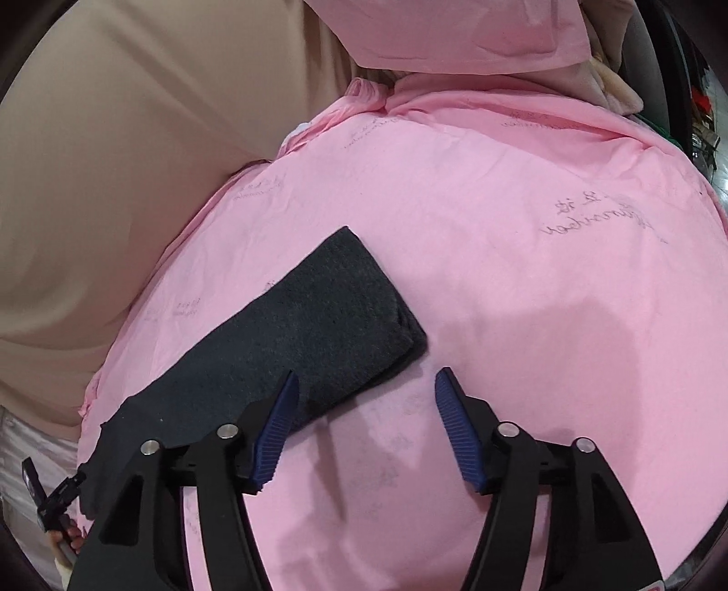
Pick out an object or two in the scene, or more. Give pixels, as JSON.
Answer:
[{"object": "pink pillow", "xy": [455, 32]}]

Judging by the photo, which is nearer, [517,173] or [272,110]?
[517,173]

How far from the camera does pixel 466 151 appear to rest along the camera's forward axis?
19.4 centimetres

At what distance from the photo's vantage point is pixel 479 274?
0.462 ft

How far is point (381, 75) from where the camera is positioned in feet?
1.120

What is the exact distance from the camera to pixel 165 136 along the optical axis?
1.030 feet

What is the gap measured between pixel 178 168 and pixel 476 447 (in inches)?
21.05

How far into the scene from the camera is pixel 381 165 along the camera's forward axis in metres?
0.241

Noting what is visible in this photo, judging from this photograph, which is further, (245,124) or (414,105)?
(245,124)

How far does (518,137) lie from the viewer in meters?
0.176

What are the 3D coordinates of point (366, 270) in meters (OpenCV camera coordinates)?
(0.005, -0.021, 0.173)

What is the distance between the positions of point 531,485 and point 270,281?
0.240 meters

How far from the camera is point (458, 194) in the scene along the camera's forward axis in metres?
0.176

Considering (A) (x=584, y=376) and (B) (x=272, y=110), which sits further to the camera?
(B) (x=272, y=110)

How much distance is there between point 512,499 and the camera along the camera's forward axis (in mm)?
47

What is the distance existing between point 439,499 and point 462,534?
0.067 feet

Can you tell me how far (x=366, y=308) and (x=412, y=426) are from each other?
0.069m

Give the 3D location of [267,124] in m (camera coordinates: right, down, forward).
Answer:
(-0.147, -0.294, 0.373)
